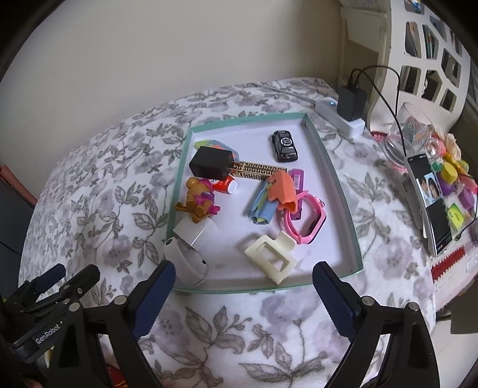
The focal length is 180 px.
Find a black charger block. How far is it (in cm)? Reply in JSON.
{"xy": [210, 163], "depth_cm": 23.9}
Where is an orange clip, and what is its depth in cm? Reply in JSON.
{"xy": [282, 186], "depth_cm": 20.7}
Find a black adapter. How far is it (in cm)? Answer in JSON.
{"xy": [351, 103], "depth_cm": 24.2}
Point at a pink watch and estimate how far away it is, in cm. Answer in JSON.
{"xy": [307, 222], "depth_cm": 22.7}
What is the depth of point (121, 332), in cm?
4.6
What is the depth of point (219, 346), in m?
0.170
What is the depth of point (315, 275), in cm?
10.0
